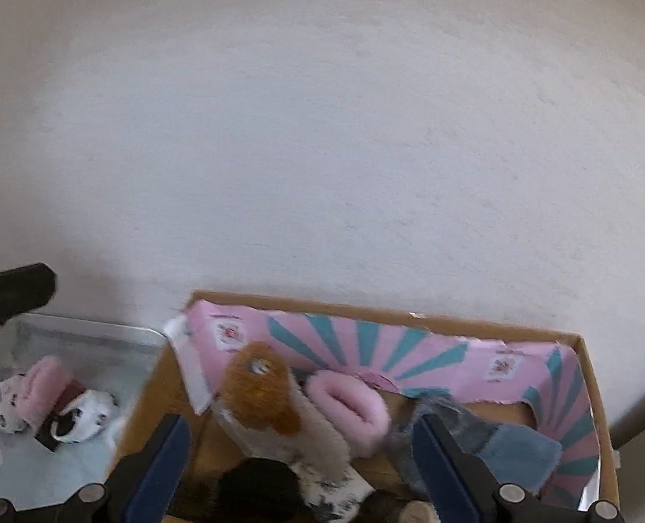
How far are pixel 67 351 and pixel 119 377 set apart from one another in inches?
3.64

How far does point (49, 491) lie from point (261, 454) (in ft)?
0.750

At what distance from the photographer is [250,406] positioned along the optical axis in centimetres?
23.7

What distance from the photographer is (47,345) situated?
34.9cm

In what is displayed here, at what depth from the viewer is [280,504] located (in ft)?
0.666

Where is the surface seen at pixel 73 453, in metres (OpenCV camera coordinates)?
(-0.246, 0.181, 0.254)

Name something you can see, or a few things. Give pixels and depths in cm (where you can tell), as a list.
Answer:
- white textured wall (328,159)
- brown plush toy (261,390): 24.0 cm
- grey cloth (504,448)

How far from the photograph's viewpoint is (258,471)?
213mm

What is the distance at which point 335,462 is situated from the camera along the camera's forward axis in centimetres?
22.0

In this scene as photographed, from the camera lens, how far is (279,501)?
203 millimetres

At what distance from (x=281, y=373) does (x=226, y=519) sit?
0.116m

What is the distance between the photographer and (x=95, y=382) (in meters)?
0.321

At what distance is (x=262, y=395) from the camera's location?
0.781 ft

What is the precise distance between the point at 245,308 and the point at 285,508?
0.147 metres

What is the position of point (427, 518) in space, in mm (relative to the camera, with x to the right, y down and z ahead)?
(68, 154, 174)
